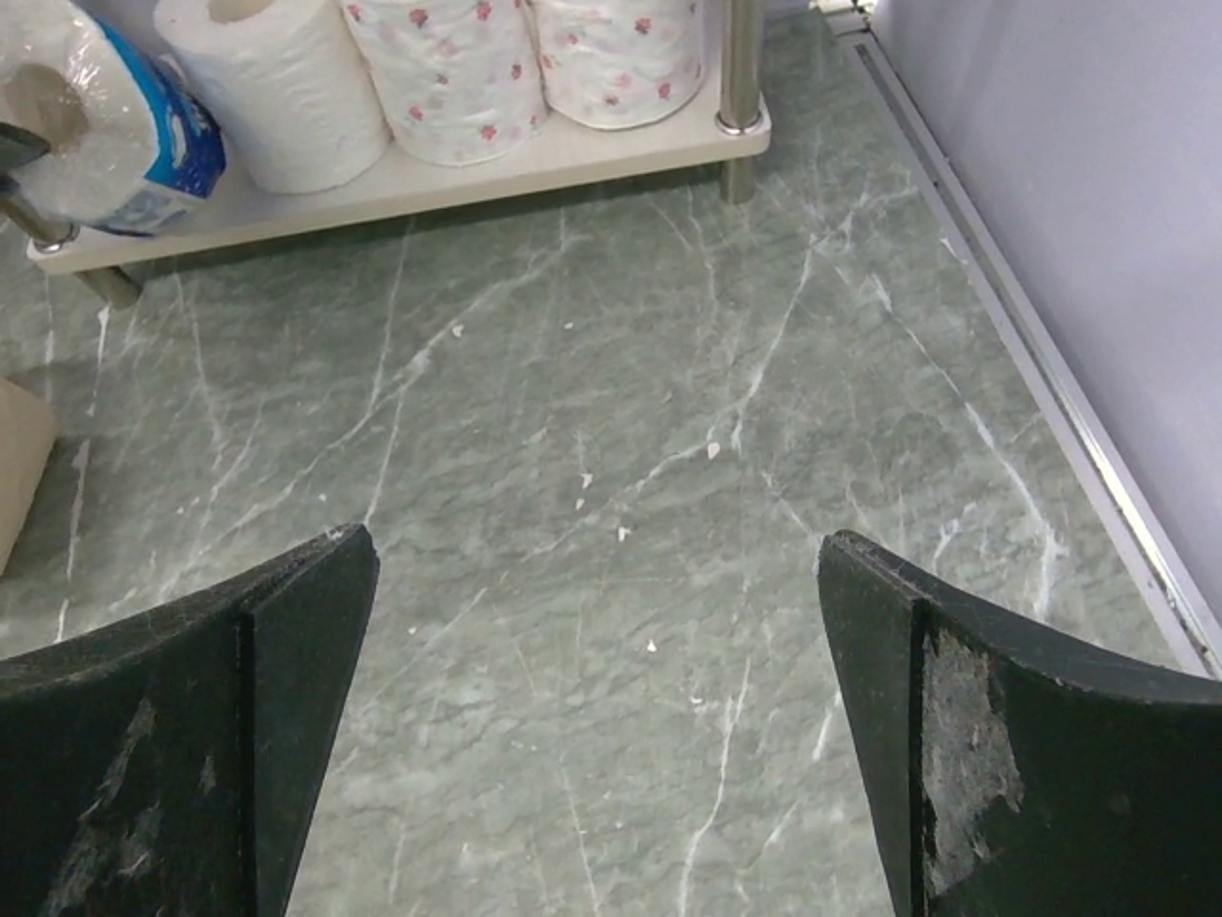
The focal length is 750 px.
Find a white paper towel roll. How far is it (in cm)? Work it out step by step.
Pixel: (451, 62)
Edge pixels: (379, 89), (534, 55)
Apparent span = √((534 - 379)² + (89 - 55)²) = 159 px
True span ≈ 9.6 cm
Depth = focal length · true span / apparent span = 750 · 9.6 / 159 = 45.3 cm
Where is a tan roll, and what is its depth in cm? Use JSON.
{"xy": [27, 421], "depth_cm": 45.4}
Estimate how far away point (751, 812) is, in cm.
36.2
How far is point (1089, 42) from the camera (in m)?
0.420
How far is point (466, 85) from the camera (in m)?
0.439
